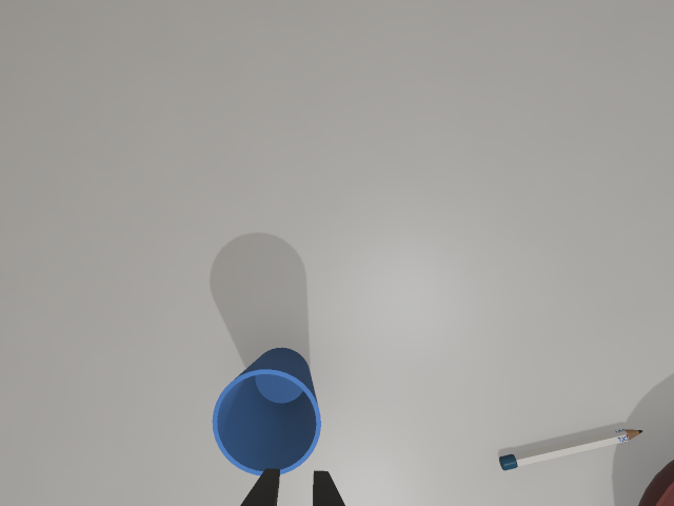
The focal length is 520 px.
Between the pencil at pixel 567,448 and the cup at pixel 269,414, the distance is 237 mm.
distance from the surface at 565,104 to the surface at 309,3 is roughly 215 mm
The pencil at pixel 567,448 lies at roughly 418 mm from the camera.
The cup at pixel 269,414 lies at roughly 396 mm from the camera.
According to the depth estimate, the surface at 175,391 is 421 mm from the camera.
